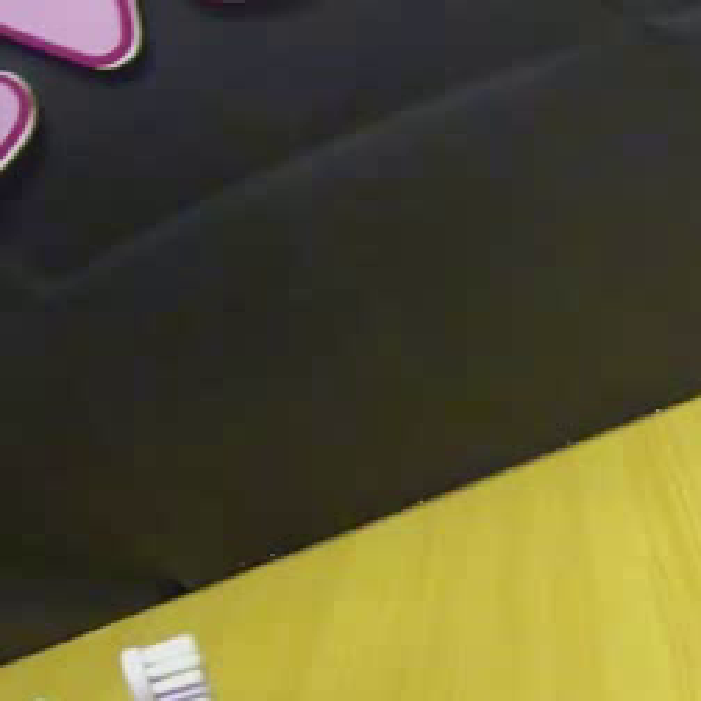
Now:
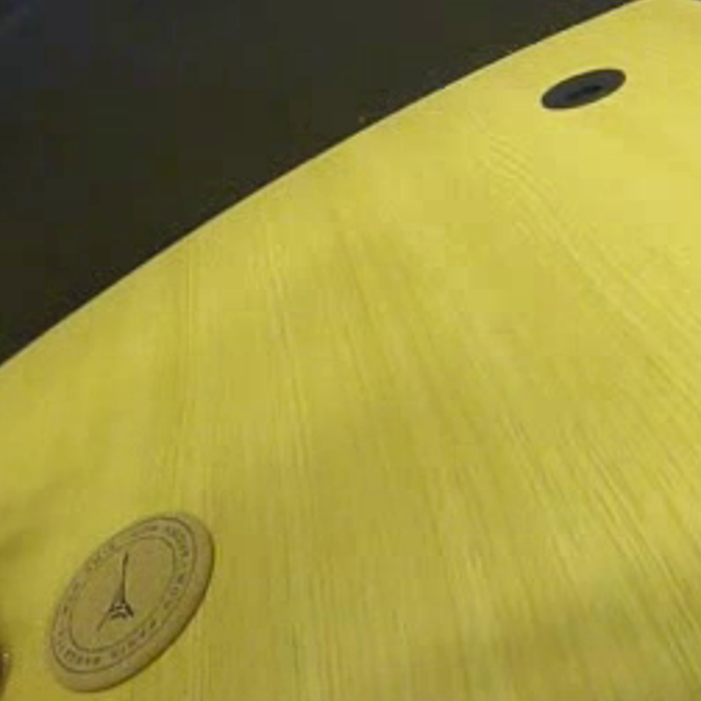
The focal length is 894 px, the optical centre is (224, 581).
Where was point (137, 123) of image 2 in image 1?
[657, 251]
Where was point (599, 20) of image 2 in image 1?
out of view
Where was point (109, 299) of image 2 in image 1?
[557, 472]
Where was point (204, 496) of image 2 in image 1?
out of view
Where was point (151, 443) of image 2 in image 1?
out of view
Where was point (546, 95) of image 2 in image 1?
out of view
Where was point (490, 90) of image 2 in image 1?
out of view
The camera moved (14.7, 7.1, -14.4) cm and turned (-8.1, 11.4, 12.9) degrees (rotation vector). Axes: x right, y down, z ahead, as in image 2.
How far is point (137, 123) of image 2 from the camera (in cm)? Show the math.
In image 1: (657, 251)
Lens distortion: too large to triangulate
Estimated depth ≈ 53.0 cm
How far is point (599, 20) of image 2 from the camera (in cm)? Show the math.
In image 1: out of view, so can't triangulate
Estimated depth ≈ 45.4 cm
